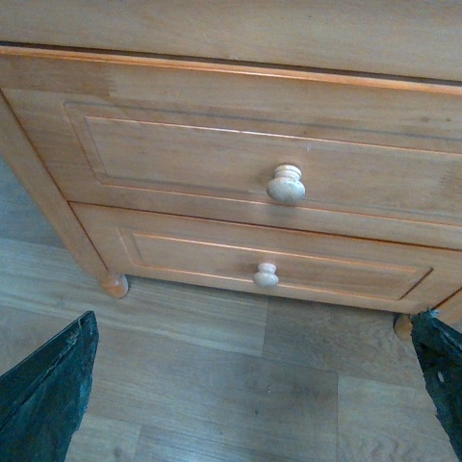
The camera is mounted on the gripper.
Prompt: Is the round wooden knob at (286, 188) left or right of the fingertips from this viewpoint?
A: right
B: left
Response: A

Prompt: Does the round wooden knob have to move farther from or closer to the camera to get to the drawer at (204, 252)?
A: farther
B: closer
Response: A

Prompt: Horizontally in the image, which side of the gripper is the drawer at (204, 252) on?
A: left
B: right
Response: A

